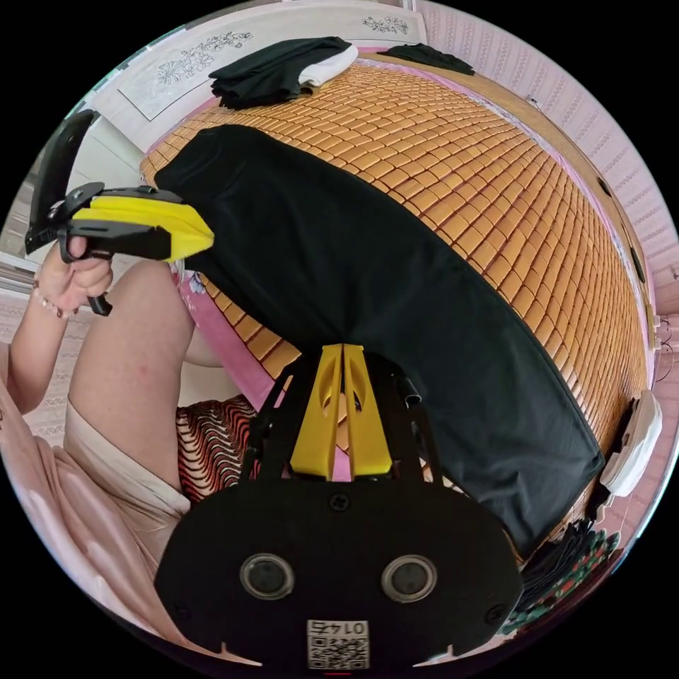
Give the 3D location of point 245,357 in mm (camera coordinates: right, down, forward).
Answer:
(-87, 11, 168)

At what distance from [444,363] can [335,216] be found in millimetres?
157

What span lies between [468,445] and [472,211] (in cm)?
23.6

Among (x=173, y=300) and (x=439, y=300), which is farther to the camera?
(x=173, y=300)

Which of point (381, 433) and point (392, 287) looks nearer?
point (381, 433)

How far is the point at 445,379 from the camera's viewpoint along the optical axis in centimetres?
14.5

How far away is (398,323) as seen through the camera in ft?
0.49

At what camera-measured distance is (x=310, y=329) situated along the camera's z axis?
0.16 meters

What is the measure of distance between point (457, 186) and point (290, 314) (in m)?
0.24

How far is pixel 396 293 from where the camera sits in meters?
0.15

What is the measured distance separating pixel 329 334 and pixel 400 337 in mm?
56

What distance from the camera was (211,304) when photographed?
17.6 centimetres

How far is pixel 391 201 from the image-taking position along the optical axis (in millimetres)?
151

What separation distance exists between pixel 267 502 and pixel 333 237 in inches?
6.95

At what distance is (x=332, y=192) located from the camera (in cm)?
15.6

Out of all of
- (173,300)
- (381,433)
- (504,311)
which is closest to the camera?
(381,433)

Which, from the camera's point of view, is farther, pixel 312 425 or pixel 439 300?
pixel 439 300

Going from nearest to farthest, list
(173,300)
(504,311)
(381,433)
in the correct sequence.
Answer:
(381,433) < (504,311) < (173,300)

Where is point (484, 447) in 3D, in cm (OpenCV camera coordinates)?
(13.0, 9.2, 13.7)

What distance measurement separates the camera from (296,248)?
157 millimetres

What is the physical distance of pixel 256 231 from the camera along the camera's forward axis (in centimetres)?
16.5

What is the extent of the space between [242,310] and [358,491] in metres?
0.17

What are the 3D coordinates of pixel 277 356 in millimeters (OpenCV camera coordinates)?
(-54, 9, 163)
